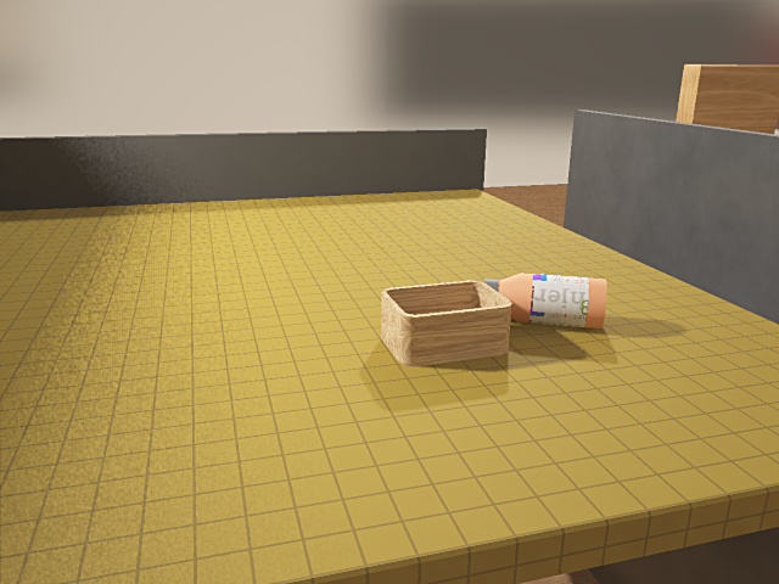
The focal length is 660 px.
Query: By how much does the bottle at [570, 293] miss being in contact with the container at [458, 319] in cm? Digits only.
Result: 0.6
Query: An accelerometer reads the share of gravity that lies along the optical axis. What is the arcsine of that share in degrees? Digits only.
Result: 19
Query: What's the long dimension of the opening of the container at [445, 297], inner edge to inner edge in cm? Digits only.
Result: 8.6
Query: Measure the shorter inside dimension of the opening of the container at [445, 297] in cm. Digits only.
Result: 6.2
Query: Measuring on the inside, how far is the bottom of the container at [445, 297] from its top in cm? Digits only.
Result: 3.8
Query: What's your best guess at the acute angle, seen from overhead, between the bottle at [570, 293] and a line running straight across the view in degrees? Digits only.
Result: 12
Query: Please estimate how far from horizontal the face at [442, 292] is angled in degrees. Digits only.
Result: 90
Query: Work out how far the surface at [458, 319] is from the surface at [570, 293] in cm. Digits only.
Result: 12.0
